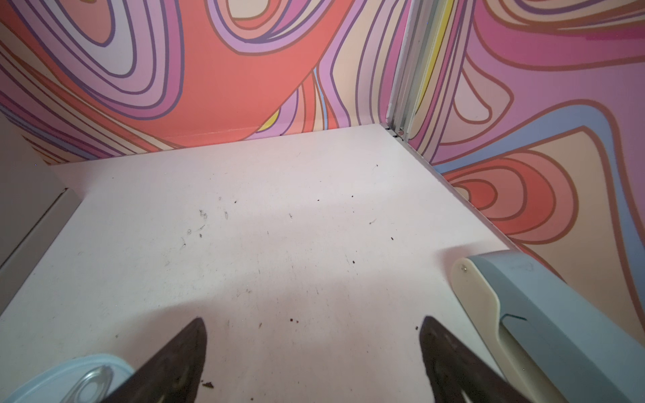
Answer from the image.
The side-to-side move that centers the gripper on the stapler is 5.4 in right.
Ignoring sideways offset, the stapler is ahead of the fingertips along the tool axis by 0.4 in.
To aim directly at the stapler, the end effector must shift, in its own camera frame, down.
